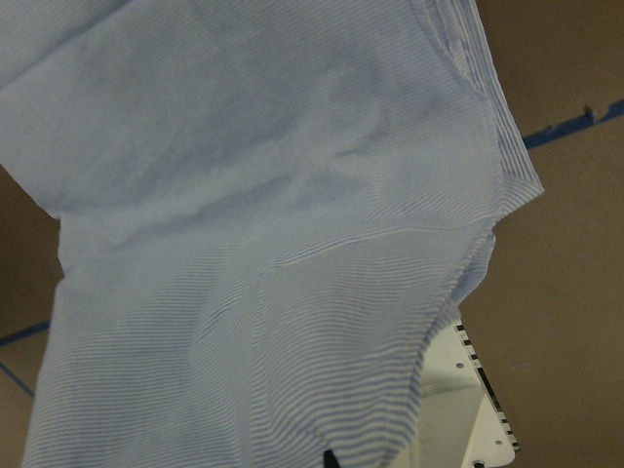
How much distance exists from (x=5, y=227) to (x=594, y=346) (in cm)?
53.1

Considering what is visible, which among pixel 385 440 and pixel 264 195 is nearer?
pixel 385 440

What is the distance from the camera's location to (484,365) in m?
0.43

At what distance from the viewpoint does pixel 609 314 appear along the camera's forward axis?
373 mm

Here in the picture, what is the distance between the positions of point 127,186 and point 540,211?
0.31m

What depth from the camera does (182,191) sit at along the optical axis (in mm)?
323

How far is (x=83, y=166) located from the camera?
339 millimetres

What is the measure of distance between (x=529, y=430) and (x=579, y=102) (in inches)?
13.48

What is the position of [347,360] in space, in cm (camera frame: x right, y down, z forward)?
(1.2, 4.6, 16.3)

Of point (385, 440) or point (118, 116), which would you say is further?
point (118, 116)

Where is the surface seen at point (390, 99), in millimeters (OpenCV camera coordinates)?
(47, -81, 277)

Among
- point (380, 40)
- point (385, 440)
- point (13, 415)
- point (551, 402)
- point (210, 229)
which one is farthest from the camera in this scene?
point (13, 415)

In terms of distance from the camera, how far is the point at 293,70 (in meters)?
0.28

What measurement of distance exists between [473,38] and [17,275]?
1.454ft

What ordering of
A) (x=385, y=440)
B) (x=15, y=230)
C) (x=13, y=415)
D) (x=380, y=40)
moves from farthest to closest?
(x=13, y=415) → (x=15, y=230) → (x=380, y=40) → (x=385, y=440)

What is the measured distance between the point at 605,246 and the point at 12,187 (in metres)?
0.48

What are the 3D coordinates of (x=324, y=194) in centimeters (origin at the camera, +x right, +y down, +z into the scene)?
(0.7, -2.4, 28.8)

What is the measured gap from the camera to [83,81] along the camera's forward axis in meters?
0.31

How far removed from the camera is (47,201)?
0.37 meters

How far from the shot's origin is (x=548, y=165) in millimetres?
314

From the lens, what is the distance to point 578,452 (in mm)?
472

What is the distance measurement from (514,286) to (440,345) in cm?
9.1

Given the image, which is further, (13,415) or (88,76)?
(13,415)
